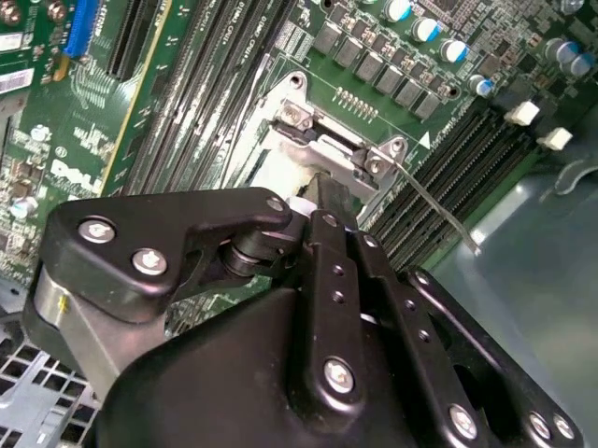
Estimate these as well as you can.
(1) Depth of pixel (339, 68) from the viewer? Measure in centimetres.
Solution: About 15.9cm from the camera.
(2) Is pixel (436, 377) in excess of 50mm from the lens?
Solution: Yep.
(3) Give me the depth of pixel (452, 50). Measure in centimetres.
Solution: 14.8cm, roughly.
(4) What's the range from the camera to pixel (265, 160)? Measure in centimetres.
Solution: About 17.5cm.
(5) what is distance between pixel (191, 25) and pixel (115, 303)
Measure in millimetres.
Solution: Roughly 126mm.
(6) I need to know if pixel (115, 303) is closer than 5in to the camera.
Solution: Yep.
